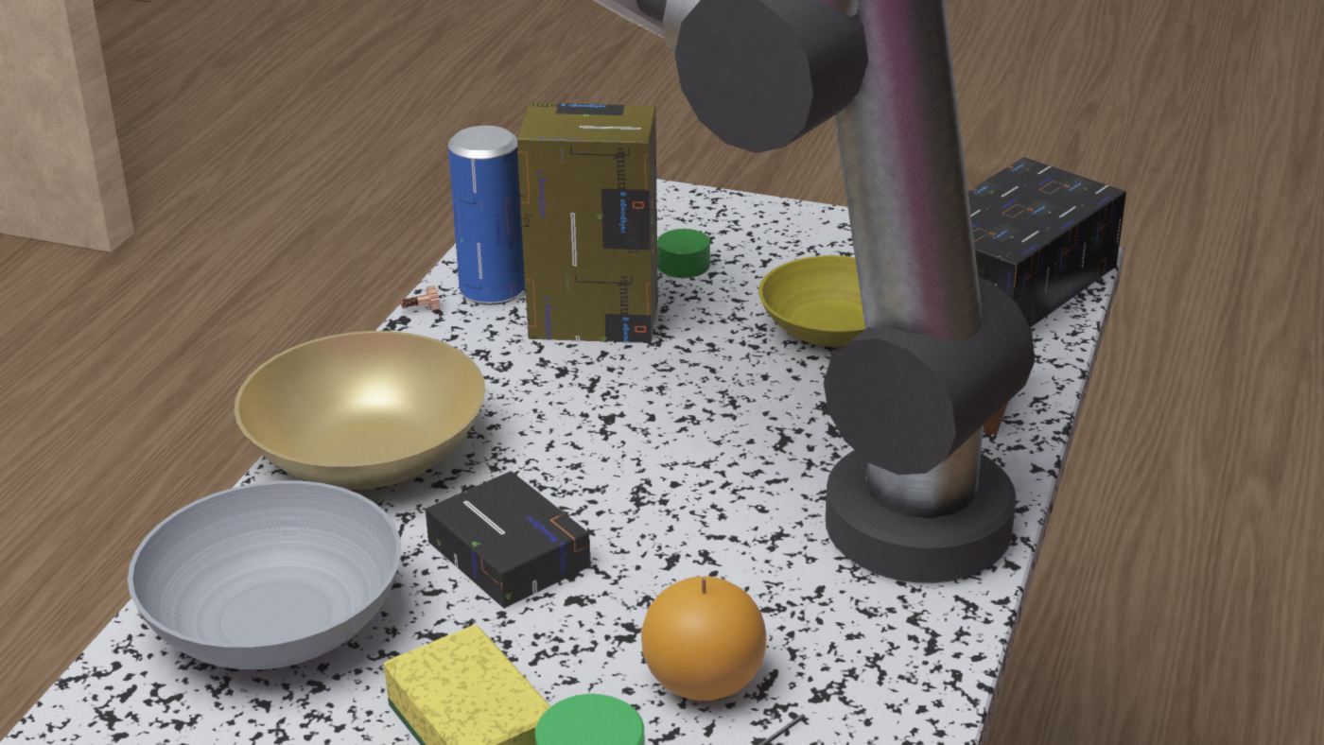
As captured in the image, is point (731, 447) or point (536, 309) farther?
point (536, 309)

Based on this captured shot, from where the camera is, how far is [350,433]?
4.419 ft

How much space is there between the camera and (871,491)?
4.013 ft

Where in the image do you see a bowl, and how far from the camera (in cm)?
(815,299), 149.5 cm

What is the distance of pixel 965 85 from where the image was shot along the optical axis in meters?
3.505

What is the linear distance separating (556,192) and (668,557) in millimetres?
308

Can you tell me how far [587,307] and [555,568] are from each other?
0.968 ft

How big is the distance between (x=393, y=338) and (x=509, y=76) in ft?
7.387

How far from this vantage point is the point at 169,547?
46.72 inches

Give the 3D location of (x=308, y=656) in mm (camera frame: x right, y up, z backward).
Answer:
(-206, -165, -1111)

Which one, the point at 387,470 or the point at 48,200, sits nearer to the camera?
the point at 387,470

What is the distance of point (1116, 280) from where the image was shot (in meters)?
1.549

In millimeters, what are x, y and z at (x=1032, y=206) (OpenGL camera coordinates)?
(289, 129, -1489)

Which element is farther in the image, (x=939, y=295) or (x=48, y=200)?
(x=48, y=200)

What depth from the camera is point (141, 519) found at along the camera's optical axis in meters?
2.401

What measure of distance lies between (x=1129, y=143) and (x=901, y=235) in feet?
7.548

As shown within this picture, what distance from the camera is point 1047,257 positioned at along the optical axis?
144.5 cm

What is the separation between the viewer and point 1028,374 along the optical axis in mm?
1203
